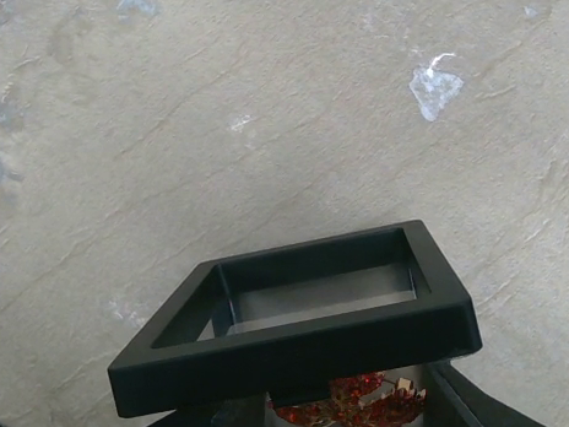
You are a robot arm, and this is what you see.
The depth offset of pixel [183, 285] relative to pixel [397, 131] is -1 inch.
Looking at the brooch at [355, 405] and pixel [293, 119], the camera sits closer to the brooch at [355, 405].
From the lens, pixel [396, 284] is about 7 inches away.
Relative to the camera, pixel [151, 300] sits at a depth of 7 inches.
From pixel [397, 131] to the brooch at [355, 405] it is 3 inches.
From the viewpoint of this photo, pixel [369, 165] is 7 inches away.
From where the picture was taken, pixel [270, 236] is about 7 inches away.
